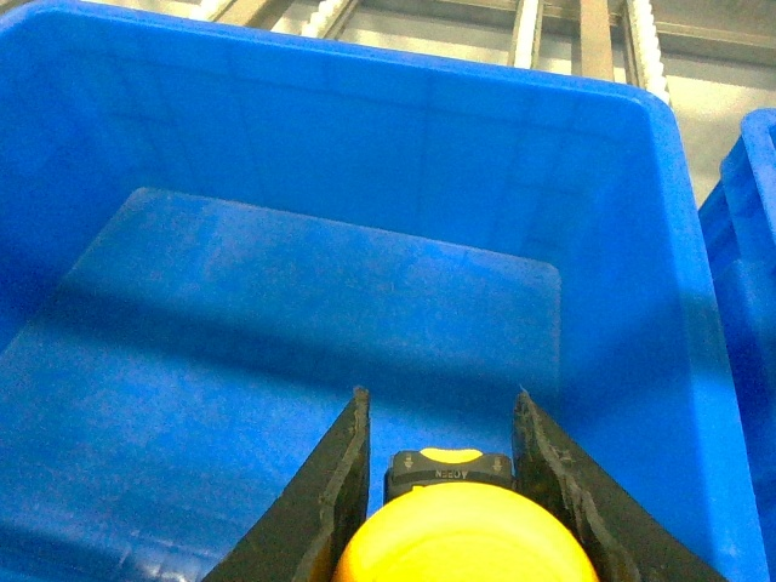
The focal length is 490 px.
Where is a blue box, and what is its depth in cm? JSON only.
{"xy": [303, 314], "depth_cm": 39.0}
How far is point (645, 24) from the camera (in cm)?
78.1
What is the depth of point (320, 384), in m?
0.356
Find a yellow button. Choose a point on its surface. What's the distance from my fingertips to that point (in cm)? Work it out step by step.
Where the fingertips would meet: pixel (441, 409), depth ≈ 10.1 cm
Yellow button: pixel (467, 548), depth ≈ 6.4 cm
Forward = object depth - fingertip depth = 6.4 - 10.1 = -3.7 cm
Right of the fingertips ≈ 0.0 cm
Down from the fingertips ≈ 1.0 cm
Distance = √(forward² + right² + down²) = √((-3.7)² + 0.0² + 1.0²) = 3.8 cm
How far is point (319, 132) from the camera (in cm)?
36.3
